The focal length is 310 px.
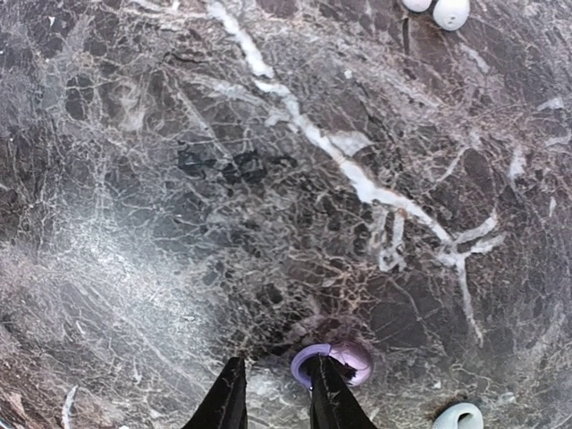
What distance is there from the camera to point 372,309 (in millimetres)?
104

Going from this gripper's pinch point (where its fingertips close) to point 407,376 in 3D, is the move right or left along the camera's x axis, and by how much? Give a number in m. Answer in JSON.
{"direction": "right", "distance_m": 0.054}

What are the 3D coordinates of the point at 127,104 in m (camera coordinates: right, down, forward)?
(-0.054, -0.040, 0.097)

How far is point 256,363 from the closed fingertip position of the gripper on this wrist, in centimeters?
1.5

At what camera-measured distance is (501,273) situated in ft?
0.339

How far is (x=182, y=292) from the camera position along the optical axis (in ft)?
0.338

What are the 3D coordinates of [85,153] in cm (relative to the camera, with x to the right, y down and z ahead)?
(-7.2, -2.3, 9.8)

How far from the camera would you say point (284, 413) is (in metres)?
0.108

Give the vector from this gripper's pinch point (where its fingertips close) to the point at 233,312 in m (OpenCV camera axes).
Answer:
(-0.016, -0.018, 0.010)

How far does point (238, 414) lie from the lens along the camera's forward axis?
0.062m

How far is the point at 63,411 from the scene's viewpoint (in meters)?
0.110

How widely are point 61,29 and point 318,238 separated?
0.139 metres

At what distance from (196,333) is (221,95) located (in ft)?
0.279

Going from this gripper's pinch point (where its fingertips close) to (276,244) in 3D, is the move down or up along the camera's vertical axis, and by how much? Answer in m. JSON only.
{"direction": "up", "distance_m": 0.042}

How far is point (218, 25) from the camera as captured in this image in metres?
0.094

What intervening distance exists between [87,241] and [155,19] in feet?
0.291

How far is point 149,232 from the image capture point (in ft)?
0.332

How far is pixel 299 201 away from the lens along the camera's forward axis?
10.0 centimetres

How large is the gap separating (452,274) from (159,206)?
11.1cm

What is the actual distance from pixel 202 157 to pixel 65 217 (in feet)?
0.201

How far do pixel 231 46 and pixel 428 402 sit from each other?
0.167m

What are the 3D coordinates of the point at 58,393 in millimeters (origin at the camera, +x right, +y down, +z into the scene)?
(-110, 90, 109)
